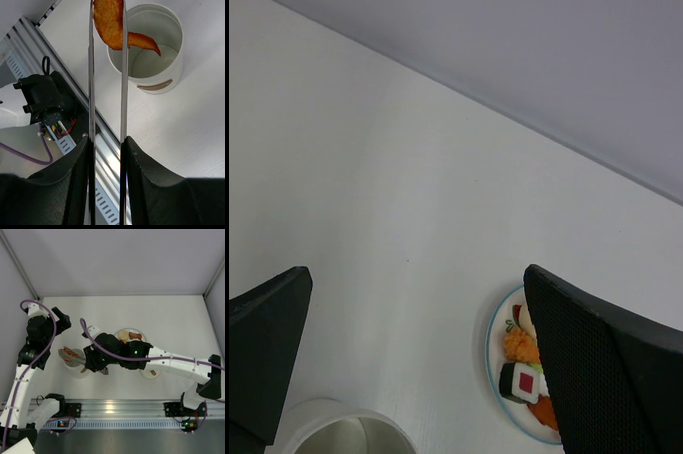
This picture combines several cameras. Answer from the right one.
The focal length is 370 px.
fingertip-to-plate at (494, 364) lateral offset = 10.3 centimeters right.
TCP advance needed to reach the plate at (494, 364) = 8.7 centimeters.
